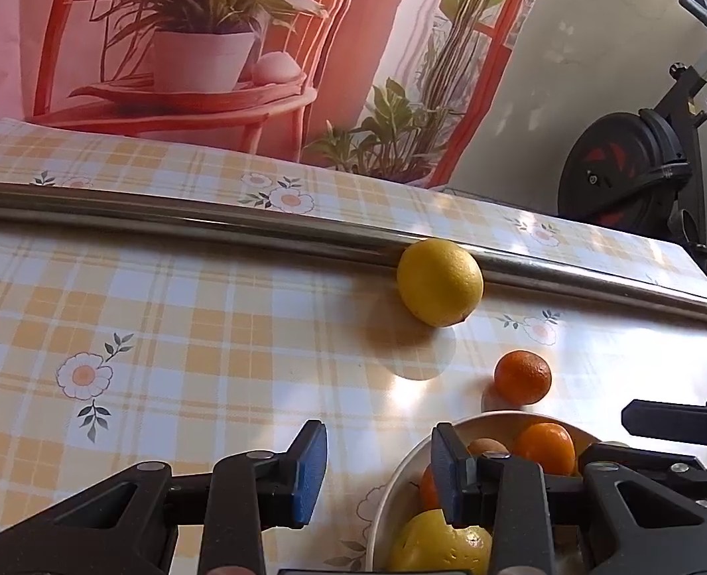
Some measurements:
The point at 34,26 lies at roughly 38.8 cm from the camera.
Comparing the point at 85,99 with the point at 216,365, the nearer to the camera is the point at 216,365.
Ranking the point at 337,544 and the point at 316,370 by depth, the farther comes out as the point at 316,370.
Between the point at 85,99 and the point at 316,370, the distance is 45.2 cm.
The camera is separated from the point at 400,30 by 74.9 cm.
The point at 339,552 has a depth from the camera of 20.5 cm.
